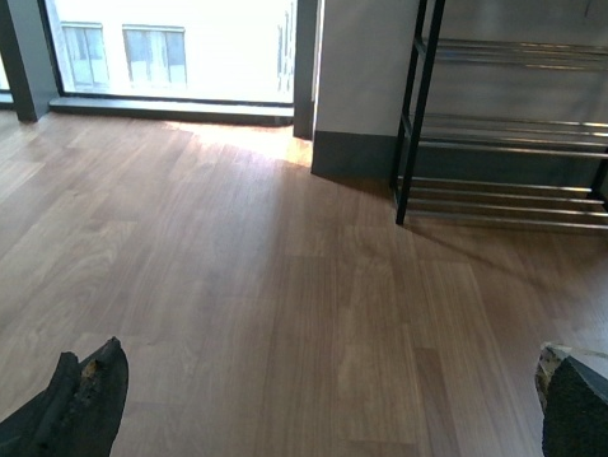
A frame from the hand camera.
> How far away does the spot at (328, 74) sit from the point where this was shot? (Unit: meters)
1.204
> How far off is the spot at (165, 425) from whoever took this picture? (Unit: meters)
0.655
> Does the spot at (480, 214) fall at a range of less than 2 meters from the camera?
yes
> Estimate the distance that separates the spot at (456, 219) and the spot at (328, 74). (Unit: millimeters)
444
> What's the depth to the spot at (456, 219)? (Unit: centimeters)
115.4
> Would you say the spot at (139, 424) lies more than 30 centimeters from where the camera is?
yes
